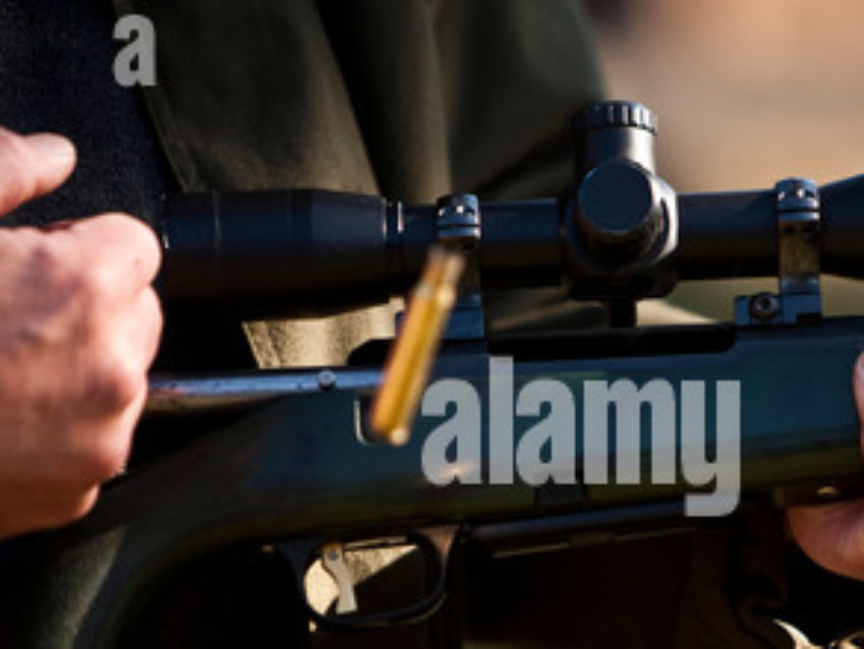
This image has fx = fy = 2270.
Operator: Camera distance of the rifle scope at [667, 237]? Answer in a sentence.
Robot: The rifle scope at [667, 237] has a depth from the camera of 76.0 cm.
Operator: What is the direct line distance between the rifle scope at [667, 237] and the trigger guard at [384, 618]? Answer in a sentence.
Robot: The distance of the rifle scope at [667, 237] from the trigger guard at [384, 618] is about 15.9 cm.
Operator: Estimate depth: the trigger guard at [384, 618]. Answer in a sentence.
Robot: From the lens, the trigger guard at [384, 618] is about 76.1 cm away.
